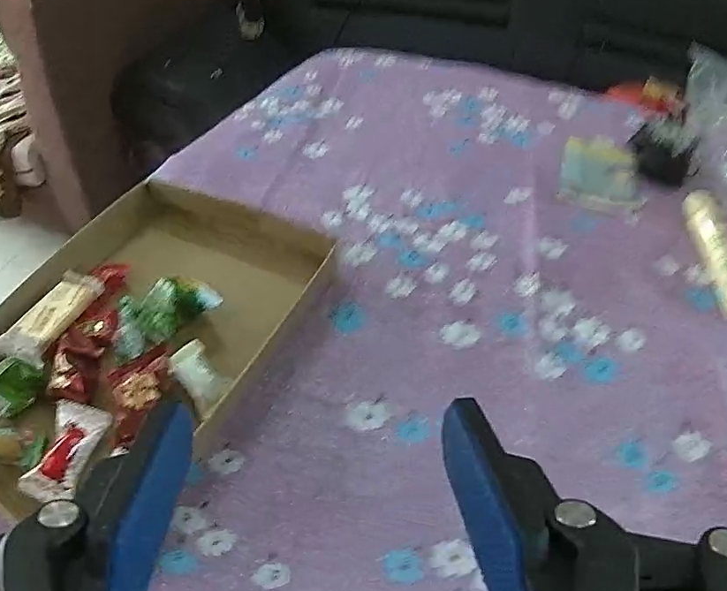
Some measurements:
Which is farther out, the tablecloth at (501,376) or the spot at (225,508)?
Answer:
the tablecloth at (501,376)
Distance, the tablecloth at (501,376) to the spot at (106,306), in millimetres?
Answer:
roughly 301 mm
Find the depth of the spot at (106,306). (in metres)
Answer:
roughly 0.394 m
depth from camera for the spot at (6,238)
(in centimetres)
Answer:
roughly 167.7 cm
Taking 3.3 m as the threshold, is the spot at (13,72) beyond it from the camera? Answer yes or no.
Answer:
no
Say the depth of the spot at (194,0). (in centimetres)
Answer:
roughly 143.1 cm
